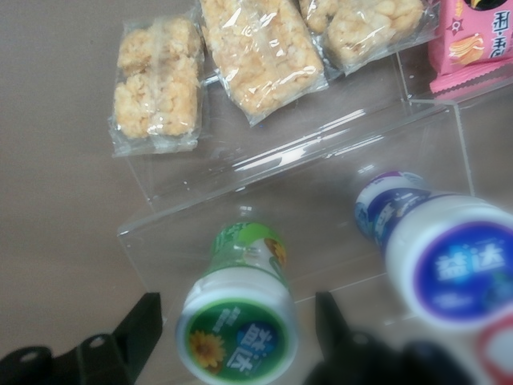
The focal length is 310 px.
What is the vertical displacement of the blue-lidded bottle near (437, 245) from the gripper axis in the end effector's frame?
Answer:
1.5 inches up
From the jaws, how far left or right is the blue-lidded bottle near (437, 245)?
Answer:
3.1 inches to the right
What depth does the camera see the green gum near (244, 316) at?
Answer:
~5.1 inches
